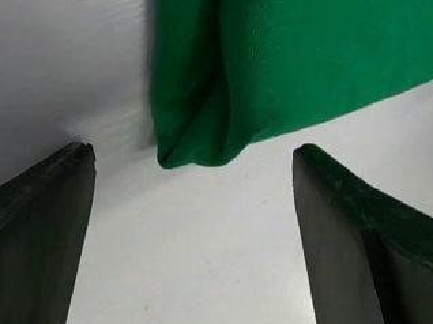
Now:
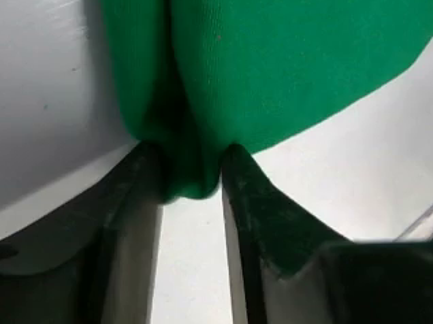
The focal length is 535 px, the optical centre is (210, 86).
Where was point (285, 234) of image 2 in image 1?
on the gripper
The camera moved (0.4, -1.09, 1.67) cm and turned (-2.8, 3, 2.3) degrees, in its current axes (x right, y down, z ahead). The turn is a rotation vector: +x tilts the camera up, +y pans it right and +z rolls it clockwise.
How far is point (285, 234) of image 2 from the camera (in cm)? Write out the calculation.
Match in image 1: it moves with the camera, so can't triangulate
Depth by eye ≈ 8.9 cm
